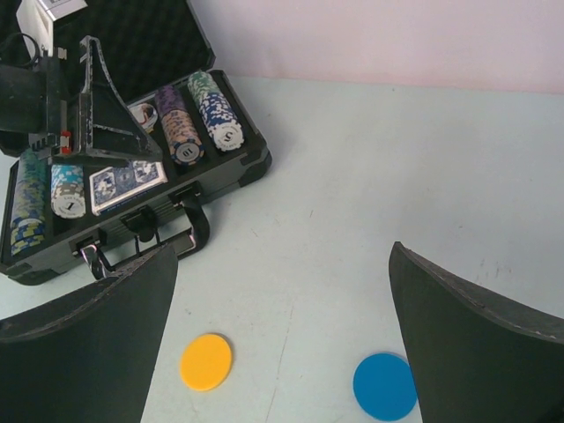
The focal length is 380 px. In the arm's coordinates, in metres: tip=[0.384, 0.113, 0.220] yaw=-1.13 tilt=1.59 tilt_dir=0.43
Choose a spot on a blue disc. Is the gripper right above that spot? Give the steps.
Blue disc: pixel (384, 388)
Where the gripper would land: (347, 393)
Offset right in the image: about 0.029 m
Offset up in the image: about 0.002 m
Image right, in the arm's axes = (cos(yaw), sin(yaw)) = (cos(-1.13), sin(-1.13)) = (0.427, -0.904)
Image up, in the arm's axes = (-sin(yaw), cos(yaw)) = (0.904, 0.427)
Move = offset right * image right + offset up * image up = 0.029 * (0.427, -0.904) + 0.002 * (0.904, 0.427) = (0.014, -0.025) m
Goal = tip + move = (0.384, 0.113) + (0.014, -0.025) = (0.398, 0.088) m
Length of the move = sqrt(0.014^2 + (-0.025)^2) = 0.029 m
Lined up (within 0.02 m)? 0.029 >= 0.02, so no
